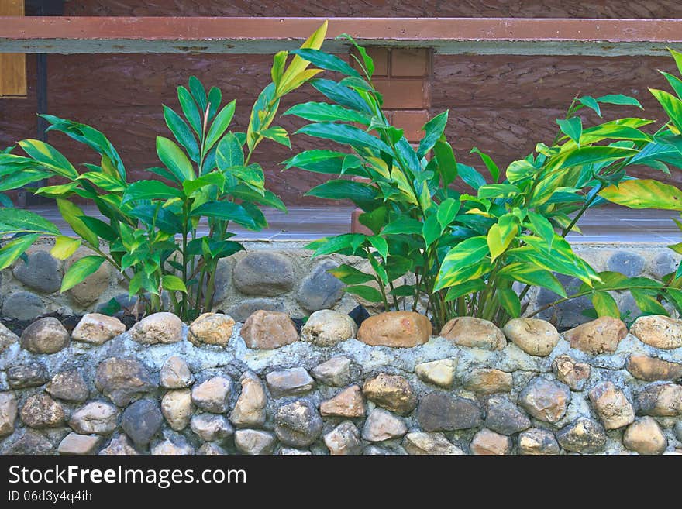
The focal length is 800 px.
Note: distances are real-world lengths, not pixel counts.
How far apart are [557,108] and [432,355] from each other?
3.32m

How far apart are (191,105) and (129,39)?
0.37 m

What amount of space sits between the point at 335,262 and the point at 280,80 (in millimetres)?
704

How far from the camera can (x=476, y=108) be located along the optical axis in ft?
17.2

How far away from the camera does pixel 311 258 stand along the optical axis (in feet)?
8.63

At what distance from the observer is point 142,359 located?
2.45 m

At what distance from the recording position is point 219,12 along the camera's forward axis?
512 centimetres

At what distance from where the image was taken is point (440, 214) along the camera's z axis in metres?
2.21

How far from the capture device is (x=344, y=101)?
7.84ft

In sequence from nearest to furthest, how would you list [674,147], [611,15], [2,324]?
[674,147] → [2,324] → [611,15]

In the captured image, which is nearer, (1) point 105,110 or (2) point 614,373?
(2) point 614,373

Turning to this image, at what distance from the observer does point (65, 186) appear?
246 cm

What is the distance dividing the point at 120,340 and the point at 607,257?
174cm

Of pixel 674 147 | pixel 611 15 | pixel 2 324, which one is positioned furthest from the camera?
pixel 611 15

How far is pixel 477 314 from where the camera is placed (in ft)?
8.44

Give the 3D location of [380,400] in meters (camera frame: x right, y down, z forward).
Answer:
(0.12, 0.43, 2.38)

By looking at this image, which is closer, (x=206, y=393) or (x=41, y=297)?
(x=206, y=393)

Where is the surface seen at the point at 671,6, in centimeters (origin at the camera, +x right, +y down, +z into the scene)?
(214, -160, 518)

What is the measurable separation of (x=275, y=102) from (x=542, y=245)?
1.01 m

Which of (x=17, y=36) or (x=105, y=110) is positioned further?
(x=105, y=110)

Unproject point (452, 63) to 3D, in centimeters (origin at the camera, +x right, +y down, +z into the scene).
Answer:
(72, -124, 518)

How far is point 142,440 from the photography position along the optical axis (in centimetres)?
240

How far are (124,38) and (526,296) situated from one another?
1703 millimetres
